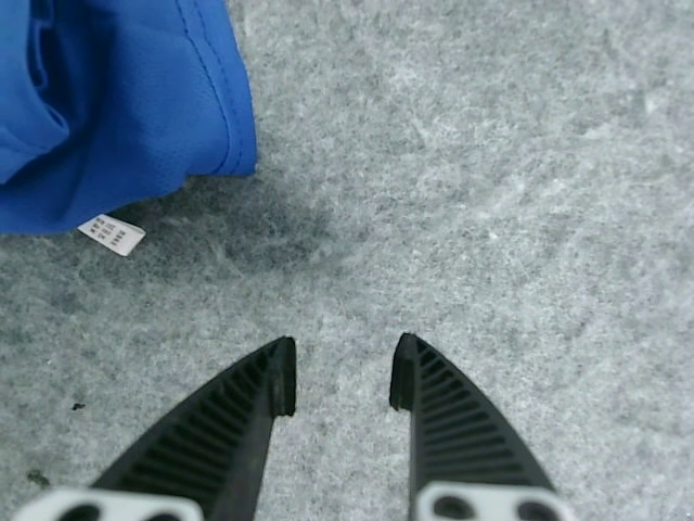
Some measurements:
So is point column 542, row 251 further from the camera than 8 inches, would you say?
No
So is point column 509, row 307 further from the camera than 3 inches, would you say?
Yes
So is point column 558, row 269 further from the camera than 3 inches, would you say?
Yes
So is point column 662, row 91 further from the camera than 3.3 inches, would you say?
Yes
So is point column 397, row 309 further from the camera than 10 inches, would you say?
No
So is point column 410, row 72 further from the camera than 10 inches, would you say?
No
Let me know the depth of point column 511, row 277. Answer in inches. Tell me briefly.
Roughly 6.1 inches.
